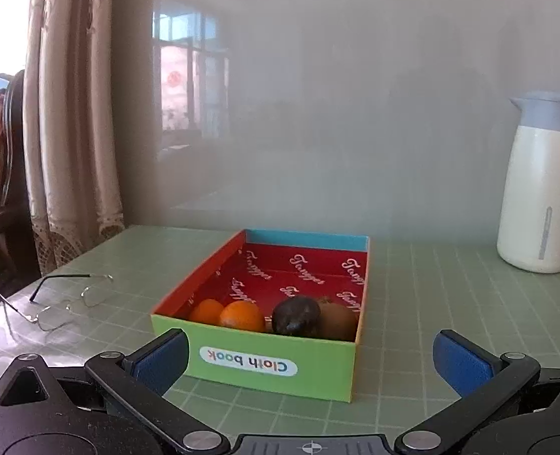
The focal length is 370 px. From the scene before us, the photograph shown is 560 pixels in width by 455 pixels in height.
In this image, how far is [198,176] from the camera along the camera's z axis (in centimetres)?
75.3

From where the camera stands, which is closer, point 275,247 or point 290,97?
point 275,247

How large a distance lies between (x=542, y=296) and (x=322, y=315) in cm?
33.2

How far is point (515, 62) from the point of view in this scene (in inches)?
20.11

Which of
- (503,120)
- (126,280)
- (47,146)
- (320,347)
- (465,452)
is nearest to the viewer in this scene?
(465,452)

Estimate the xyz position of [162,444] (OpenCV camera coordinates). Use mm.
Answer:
(-24, 42, 62)

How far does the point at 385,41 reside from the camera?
0.576 metres

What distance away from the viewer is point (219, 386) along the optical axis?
298 millimetres

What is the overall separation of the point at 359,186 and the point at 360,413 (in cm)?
46.0

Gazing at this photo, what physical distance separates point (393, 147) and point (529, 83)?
0.284 meters

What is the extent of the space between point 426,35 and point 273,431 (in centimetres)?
62.7

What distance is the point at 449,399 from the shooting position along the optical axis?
0.866ft

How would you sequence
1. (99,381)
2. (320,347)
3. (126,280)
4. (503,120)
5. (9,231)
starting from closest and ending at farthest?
1. (99,381)
2. (320,347)
3. (126,280)
4. (503,120)
5. (9,231)

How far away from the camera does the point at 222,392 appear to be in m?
0.291

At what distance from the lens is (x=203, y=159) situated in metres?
0.739

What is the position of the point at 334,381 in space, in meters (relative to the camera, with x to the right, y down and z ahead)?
(0.040, 0.118, 0.268)

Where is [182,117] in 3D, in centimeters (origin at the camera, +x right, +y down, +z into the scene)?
(-20.2, -22.6, 72.9)

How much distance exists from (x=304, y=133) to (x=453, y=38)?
1.061 feet

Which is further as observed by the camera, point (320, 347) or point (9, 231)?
point (9, 231)

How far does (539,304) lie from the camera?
38.7cm

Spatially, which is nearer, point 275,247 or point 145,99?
point 275,247

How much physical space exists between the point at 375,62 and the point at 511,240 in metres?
0.375

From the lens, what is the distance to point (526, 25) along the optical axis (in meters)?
0.482
